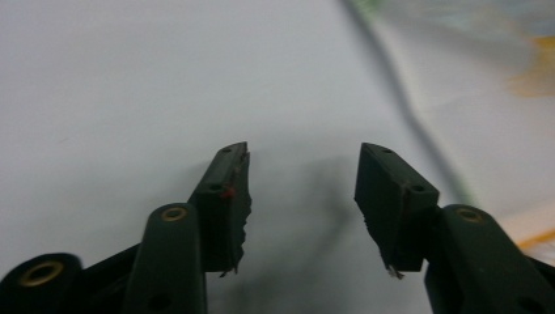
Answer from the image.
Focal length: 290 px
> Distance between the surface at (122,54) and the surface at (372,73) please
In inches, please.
5.7 inches
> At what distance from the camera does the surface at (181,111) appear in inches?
5.8 inches
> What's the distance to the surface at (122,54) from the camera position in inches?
6.3 inches
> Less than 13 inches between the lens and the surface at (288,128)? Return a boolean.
true
